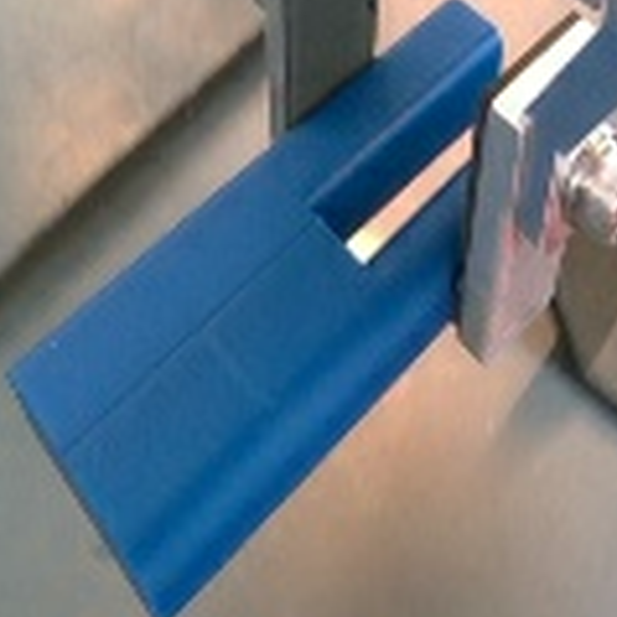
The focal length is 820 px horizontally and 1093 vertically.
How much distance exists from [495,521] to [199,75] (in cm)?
15.4

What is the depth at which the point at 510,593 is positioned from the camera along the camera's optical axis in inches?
8.02

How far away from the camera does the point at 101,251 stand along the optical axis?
0.264 meters

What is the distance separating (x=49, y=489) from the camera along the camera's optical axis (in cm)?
22.2

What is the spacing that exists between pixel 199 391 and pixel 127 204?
15.5 centimetres

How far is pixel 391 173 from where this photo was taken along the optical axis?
0.160m

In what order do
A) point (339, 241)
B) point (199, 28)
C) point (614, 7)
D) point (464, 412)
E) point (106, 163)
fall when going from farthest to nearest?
point (199, 28) > point (106, 163) > point (464, 412) > point (339, 241) > point (614, 7)

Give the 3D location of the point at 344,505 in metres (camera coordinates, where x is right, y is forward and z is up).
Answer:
(0.010, 0.218, -0.040)

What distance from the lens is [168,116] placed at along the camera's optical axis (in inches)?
11.06

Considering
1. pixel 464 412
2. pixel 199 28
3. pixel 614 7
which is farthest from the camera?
pixel 199 28

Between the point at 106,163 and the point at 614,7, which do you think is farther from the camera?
the point at 106,163

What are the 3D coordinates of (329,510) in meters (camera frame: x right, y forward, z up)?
(0.006, 0.217, -0.041)

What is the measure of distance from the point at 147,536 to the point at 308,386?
0.031m

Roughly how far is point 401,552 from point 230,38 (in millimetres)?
155

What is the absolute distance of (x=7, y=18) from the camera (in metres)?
0.254

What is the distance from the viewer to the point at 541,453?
22.4 centimetres

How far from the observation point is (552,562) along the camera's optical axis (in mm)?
208

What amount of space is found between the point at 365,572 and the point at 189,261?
94 millimetres

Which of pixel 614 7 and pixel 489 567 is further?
pixel 489 567

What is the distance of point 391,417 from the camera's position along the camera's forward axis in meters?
0.231

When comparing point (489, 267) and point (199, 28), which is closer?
point (489, 267)

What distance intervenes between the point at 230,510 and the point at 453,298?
0.049 metres

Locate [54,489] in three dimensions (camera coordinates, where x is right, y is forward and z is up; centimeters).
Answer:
(-6.9, 22.2, -3.7)
